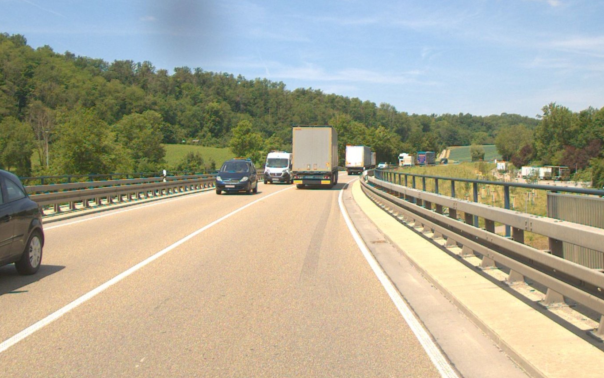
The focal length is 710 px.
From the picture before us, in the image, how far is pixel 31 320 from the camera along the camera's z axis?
696cm

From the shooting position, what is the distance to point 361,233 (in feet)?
53.2

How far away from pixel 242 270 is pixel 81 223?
29.2 ft

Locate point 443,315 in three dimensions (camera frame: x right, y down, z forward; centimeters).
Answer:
(146, 124, 736)

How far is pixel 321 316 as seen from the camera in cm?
718

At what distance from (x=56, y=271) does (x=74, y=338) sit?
13.7 feet

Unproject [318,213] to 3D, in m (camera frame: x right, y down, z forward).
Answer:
(0.52, 0.74, 22.67)

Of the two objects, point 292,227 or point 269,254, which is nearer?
point 269,254

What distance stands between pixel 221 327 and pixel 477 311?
2.55 meters

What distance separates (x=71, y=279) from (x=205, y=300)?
239 centimetres

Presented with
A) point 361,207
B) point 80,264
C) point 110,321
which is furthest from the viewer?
point 361,207

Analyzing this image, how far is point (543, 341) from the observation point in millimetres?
5840

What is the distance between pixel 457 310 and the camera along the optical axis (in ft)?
24.6

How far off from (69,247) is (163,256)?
7.13 feet

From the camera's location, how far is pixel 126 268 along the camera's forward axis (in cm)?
1040

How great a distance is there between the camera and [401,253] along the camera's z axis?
12.3m

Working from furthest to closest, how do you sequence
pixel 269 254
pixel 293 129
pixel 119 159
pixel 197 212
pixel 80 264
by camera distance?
1. pixel 119 159
2. pixel 293 129
3. pixel 197 212
4. pixel 269 254
5. pixel 80 264

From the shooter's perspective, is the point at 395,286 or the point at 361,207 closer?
the point at 395,286

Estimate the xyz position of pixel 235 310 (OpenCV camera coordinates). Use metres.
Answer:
(-0.70, 1.20, 7.51)

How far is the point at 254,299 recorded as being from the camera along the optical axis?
8.09m

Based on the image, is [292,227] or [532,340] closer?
[532,340]

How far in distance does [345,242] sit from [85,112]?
69.9 m

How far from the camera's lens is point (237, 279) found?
9.59m
